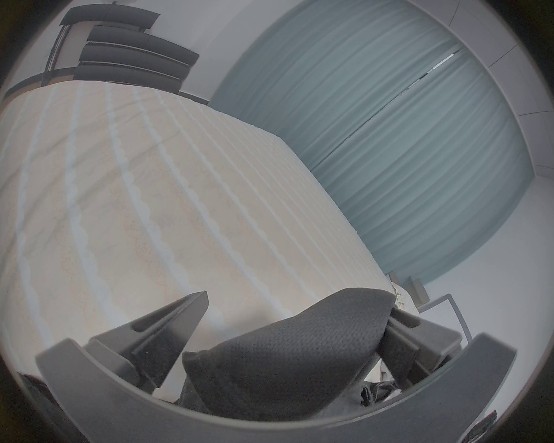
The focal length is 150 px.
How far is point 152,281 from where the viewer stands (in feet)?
0.365

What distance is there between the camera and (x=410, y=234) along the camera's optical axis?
108.8 cm

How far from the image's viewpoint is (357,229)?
51.19 inches

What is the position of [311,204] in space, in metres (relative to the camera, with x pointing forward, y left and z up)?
(0.587, -0.141, 0.069)

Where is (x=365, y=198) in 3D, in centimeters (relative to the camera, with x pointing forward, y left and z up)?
(119.4, -78.9, 20.2)

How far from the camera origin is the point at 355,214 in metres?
1.272

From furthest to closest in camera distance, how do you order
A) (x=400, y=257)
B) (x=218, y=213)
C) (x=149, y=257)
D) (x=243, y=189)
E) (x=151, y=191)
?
1. (x=400, y=257)
2. (x=243, y=189)
3. (x=218, y=213)
4. (x=151, y=191)
5. (x=149, y=257)

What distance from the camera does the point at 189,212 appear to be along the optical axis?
18.6 centimetres

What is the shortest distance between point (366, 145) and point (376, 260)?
1.088m

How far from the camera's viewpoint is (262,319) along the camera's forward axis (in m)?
0.169

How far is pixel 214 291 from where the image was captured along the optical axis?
0.496 feet

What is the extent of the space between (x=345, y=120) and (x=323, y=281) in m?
1.335

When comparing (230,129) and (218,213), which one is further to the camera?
(230,129)

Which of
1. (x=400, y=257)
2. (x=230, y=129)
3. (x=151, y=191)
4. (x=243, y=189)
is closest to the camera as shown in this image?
(x=151, y=191)

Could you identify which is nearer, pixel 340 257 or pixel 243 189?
pixel 243 189

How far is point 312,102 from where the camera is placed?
3.667ft

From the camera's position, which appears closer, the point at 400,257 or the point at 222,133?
the point at 222,133

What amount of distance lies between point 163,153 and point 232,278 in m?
0.232

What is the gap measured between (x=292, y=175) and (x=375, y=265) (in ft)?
2.754

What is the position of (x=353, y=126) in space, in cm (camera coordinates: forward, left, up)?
(105.0, -65.5, 80.4)

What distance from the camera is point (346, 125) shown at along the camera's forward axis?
1068mm

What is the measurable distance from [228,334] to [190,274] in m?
0.077

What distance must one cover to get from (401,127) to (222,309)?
1583 millimetres
